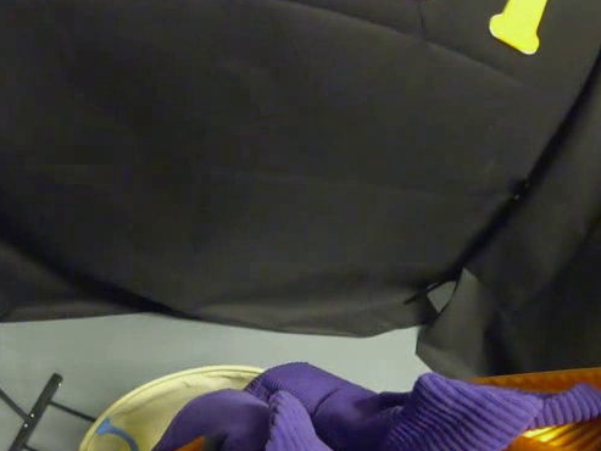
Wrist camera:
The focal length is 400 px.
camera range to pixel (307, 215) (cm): 72.2
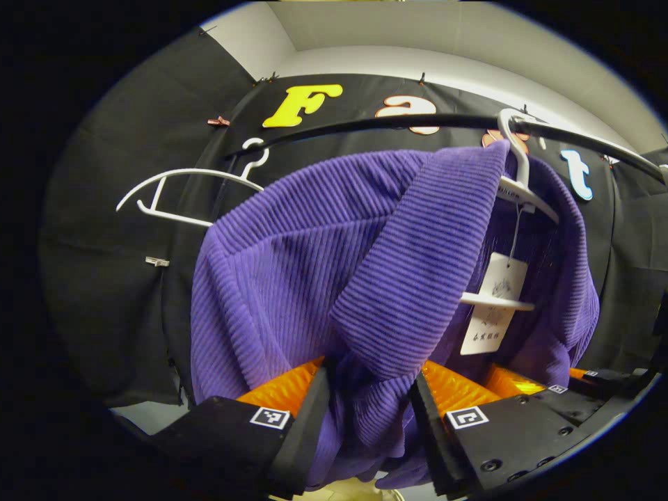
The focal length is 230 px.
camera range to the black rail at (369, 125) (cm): 20.7
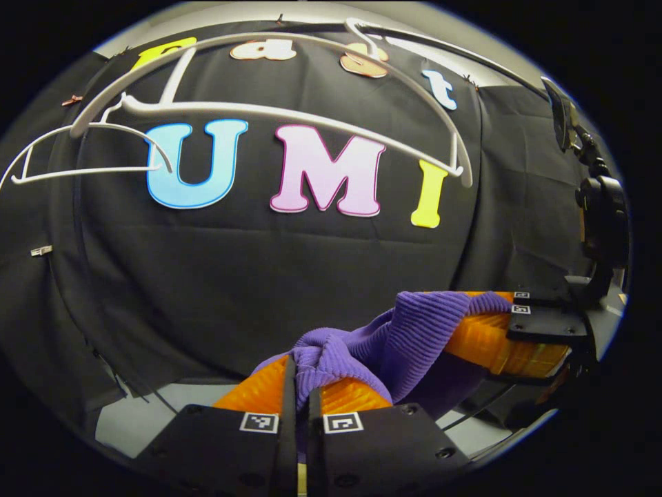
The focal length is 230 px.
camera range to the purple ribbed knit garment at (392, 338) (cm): 11.8
